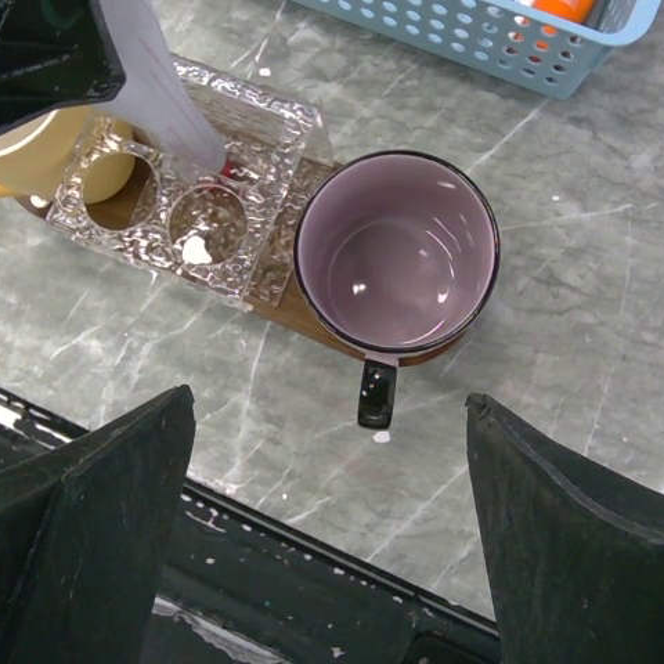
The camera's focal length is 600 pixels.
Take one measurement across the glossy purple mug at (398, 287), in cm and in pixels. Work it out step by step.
Physical size ≈ 8.7 cm
Opposite edges: (303, 211), (459, 336)
Apparent size = √((459 − 303)² + (336 − 211)²) = 200 px
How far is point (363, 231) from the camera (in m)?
0.323
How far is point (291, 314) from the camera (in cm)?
34.5
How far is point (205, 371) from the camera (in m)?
0.373
